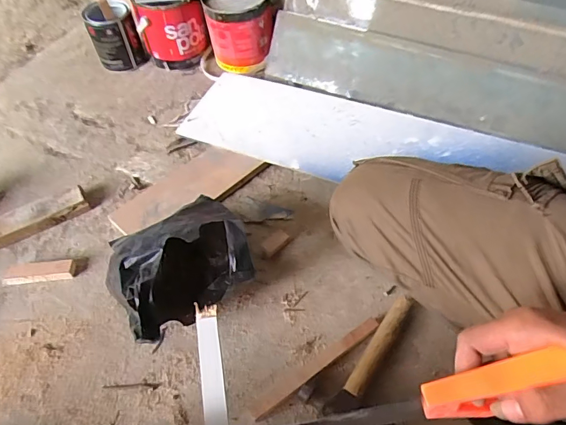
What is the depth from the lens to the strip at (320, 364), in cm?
61.6
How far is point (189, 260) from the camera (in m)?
0.551
